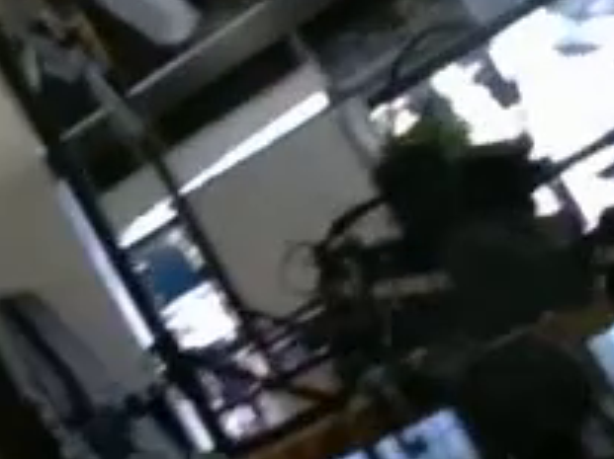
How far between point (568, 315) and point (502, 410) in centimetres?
16.1

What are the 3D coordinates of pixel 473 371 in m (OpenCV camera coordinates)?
(0.121, 0.109, 0.760)

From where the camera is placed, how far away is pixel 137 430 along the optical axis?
2418 mm

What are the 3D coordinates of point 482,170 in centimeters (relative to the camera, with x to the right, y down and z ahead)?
(10.5, -3.5, 65.1)

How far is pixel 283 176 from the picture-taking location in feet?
13.75

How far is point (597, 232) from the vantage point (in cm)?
63.4

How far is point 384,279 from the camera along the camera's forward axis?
2.062ft

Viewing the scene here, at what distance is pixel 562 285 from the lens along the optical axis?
23.84 inches

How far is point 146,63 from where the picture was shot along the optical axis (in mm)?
4506

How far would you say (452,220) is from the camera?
638mm

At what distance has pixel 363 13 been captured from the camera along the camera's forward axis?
4628 millimetres

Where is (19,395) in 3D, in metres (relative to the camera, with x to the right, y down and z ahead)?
(-0.248, 0.142, 0.800)

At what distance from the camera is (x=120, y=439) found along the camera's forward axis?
219.5 cm
